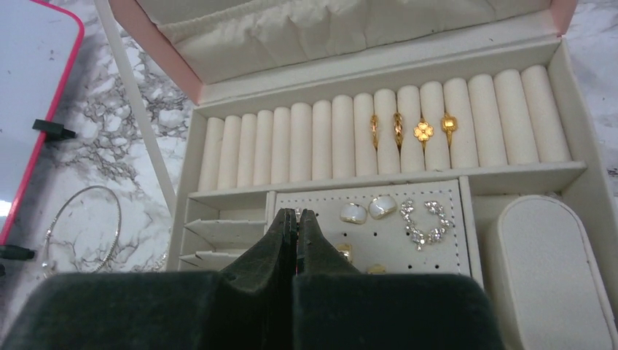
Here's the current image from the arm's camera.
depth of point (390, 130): 0.187 meters
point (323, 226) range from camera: 0.174 meters
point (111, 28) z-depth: 0.167 meters
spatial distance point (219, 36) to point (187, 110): 0.178 meters
